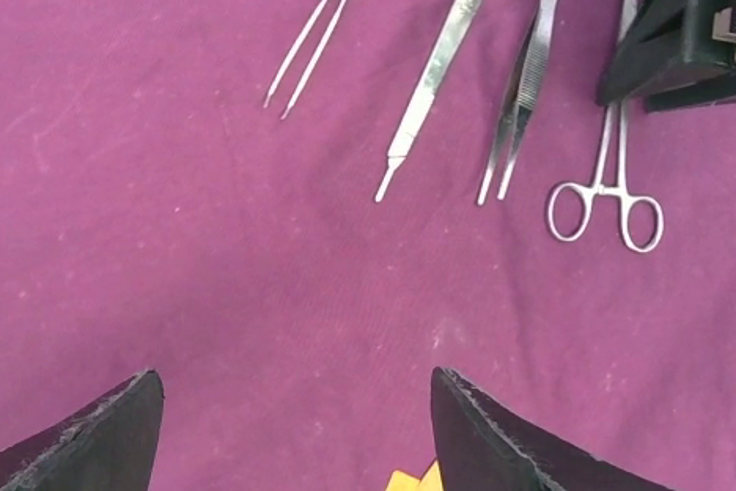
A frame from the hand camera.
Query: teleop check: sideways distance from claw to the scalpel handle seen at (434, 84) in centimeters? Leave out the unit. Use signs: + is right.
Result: 5.6
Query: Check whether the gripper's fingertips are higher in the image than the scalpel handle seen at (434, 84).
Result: no
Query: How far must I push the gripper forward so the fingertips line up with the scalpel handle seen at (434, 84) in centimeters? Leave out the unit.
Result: 16.9
